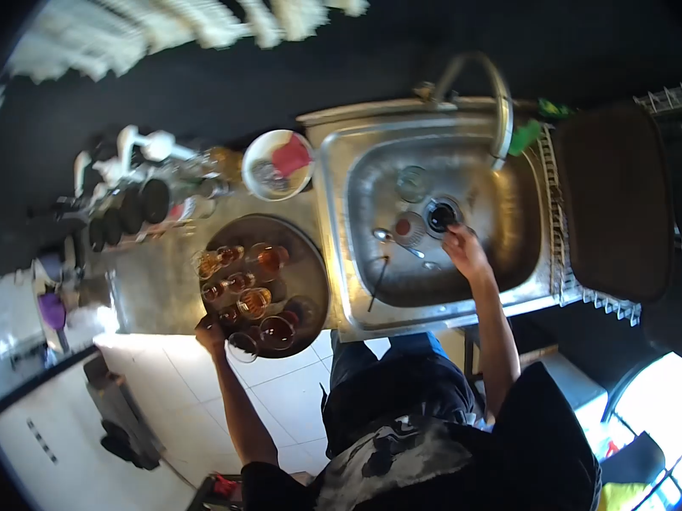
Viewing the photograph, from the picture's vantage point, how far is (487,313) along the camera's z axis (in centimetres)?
41.4

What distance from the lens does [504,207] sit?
589 millimetres

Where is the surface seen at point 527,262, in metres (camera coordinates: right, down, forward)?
(0.495, 0.018, 0.568)

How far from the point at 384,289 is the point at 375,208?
203 millimetres

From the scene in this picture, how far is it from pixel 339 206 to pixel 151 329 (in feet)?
2.541

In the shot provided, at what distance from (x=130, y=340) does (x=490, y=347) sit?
8.433 ft

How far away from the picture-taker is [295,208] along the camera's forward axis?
1.869ft

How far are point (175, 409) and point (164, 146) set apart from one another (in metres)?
2.572

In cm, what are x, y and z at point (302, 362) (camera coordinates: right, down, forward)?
(-23.9, 64.5, 147.3)

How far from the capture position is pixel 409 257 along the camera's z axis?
0.673m

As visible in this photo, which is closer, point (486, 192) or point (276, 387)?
point (486, 192)

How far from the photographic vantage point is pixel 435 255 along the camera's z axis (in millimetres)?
649

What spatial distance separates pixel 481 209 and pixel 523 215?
12.2 cm

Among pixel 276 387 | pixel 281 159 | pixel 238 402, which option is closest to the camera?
pixel 238 402

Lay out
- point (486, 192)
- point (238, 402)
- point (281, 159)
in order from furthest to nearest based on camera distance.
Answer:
point (486, 192)
point (281, 159)
point (238, 402)

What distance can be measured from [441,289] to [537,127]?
0.494m

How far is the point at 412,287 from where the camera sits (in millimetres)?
651

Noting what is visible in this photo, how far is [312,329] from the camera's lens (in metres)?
0.583

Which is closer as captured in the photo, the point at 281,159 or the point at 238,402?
the point at 238,402

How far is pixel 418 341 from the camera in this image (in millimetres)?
601

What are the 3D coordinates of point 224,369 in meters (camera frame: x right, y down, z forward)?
(-0.249, 0.238, 0.472)

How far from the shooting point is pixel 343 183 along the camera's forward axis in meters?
0.539

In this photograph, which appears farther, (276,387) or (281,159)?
(276,387)
